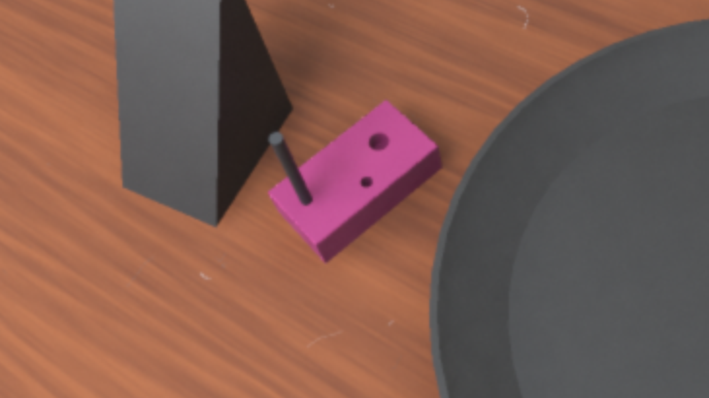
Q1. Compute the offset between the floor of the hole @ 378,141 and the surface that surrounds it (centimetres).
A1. 0.8

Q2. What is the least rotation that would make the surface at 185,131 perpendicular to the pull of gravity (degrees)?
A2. 57

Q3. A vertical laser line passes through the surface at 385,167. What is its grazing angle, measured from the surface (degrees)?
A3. 90

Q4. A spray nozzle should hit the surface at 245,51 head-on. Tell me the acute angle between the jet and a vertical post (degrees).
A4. 90

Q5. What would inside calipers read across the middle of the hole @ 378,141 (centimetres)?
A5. 0.9

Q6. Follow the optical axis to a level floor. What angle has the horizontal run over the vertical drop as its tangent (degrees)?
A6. 31

